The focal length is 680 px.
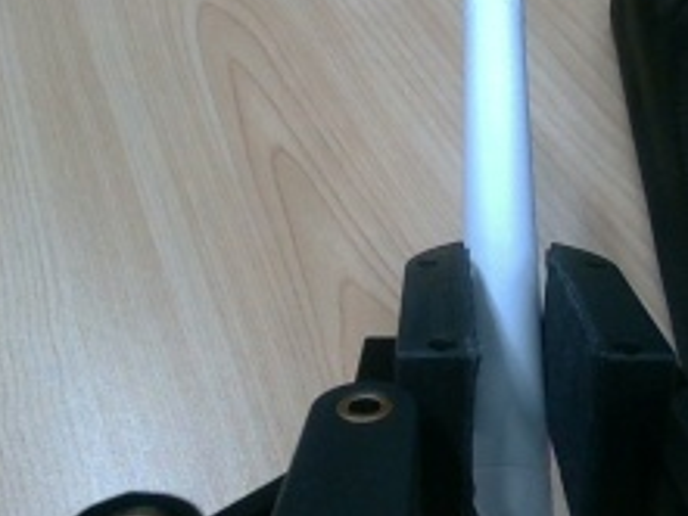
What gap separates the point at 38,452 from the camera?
0.596ft

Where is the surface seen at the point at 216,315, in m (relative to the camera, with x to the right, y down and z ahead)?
(-0.035, 0.016, 0.199)

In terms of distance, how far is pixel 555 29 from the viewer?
0.841 ft

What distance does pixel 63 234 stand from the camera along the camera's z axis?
0.222 metres

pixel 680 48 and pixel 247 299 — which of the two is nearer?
pixel 680 48

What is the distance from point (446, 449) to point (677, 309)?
0.127m

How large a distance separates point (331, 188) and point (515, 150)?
0.331ft

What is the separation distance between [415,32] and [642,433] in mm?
218

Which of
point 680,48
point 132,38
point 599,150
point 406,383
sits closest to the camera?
point 406,383

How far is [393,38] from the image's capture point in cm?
26.2

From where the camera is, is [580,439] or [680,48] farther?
[680,48]

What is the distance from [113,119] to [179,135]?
0.026 meters

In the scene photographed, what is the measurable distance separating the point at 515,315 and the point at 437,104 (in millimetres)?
150

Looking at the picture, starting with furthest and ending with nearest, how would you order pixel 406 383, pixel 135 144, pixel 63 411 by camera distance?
1. pixel 135 144
2. pixel 63 411
3. pixel 406 383

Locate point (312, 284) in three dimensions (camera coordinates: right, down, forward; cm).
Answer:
(-0.8, 0.8, 20.1)

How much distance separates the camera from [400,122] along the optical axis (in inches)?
9.26

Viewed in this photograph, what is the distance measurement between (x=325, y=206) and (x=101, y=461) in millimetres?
95

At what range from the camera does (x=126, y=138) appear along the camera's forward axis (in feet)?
0.800

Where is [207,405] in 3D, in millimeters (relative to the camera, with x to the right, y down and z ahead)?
(-35, 39, 183)

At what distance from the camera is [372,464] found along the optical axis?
0.064 m

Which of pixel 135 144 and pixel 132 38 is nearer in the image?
pixel 135 144

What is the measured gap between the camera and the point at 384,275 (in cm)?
20.0

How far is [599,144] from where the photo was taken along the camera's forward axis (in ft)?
0.723
